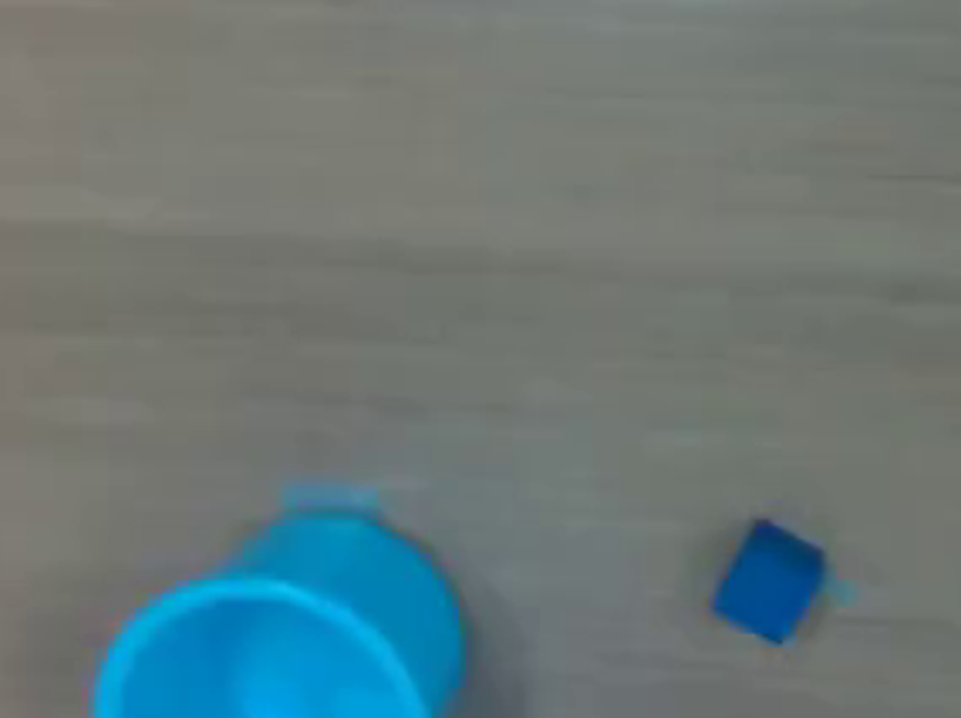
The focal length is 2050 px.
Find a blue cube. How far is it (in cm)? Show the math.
Position in the image: (777, 571)
Endpoints: (749, 627), (794, 537)
Apparent size = √((794 − 749)² + (627 − 537)²) = 101 px
Actual size ≈ 3.1 cm
Distance from the camera = focal length × actual size ÷ apparent size = 2050 × 3.1 ÷ 101 = 62.9 cm
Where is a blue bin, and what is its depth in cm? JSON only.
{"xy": [268, 699], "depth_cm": 67.2}
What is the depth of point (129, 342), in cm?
64.8
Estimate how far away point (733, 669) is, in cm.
66.2
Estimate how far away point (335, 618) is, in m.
0.587
